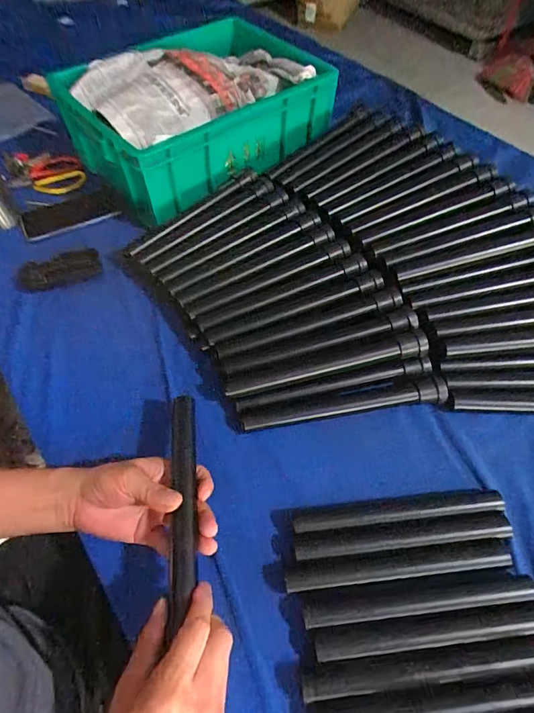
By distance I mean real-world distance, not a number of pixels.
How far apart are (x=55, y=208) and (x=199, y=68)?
0.326 m

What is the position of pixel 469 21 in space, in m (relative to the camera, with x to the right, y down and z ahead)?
(1.068, -1.770, 2.147)

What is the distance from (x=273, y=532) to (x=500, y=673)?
0.736ft

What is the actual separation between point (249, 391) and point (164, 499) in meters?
0.159

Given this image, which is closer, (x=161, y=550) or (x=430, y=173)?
(x=161, y=550)

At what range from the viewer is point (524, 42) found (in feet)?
6.931

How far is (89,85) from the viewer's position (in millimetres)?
591

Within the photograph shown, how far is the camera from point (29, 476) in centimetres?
39.8

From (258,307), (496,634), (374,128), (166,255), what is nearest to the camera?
(496,634)

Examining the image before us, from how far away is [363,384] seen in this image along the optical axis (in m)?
0.497

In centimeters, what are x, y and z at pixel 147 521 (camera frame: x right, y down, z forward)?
(-11.9, 16.5, 40.5)

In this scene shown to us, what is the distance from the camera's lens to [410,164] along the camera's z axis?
64.7 cm

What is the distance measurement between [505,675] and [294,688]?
0.592ft

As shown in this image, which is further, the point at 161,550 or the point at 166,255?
the point at 166,255

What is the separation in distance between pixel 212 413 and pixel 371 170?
461mm

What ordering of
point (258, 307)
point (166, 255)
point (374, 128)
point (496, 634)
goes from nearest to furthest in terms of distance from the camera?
point (496, 634)
point (258, 307)
point (166, 255)
point (374, 128)

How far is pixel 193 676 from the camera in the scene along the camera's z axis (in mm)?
285

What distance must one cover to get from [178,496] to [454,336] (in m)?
0.385

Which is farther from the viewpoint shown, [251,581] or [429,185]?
[429,185]

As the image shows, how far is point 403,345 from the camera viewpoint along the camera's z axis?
1.606ft

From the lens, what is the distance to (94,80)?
23.41 inches

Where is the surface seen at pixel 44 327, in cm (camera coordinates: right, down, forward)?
(-30.8, -4.0, 56.3)

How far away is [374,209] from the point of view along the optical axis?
607 mm
